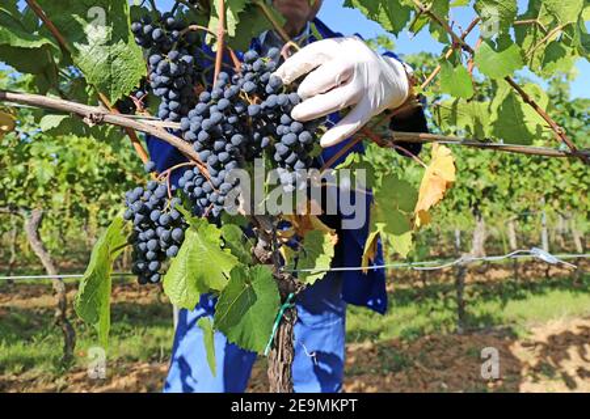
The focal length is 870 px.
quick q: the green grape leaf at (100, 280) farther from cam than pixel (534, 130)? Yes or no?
no
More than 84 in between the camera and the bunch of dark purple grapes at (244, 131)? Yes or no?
no
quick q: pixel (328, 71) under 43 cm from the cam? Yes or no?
no
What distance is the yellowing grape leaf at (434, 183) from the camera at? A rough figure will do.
roughly 108 cm
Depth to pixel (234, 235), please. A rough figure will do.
roughly 102 cm
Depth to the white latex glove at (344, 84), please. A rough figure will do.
roughly 104 cm
